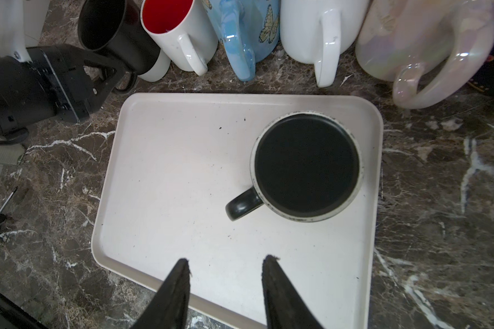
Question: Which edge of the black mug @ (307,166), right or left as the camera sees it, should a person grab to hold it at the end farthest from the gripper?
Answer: Right.

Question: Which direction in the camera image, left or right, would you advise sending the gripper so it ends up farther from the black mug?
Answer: Left.

